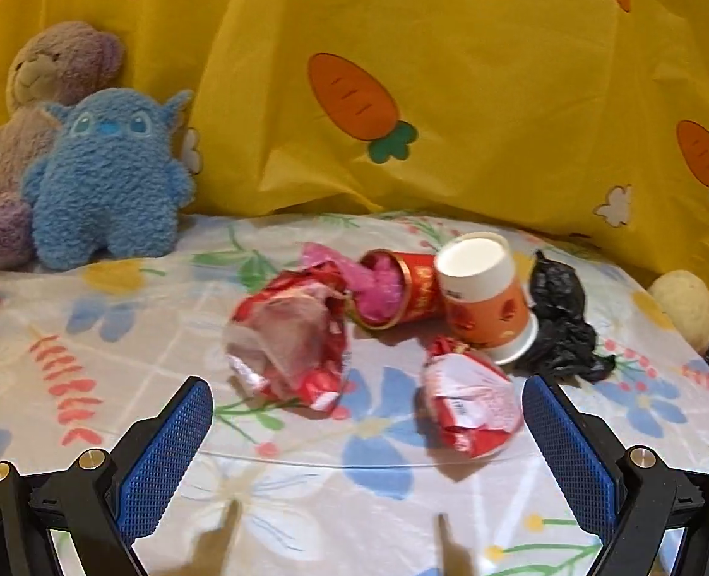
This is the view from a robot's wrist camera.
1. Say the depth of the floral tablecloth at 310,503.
17.7 cm.
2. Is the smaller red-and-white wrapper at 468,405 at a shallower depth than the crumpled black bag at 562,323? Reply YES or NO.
YES.
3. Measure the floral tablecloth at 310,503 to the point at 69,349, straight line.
21.4 cm.
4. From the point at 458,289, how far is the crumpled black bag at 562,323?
9.8 cm.
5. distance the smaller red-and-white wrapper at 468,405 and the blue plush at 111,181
36.1 cm.
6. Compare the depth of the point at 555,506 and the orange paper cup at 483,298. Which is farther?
The orange paper cup at 483,298.
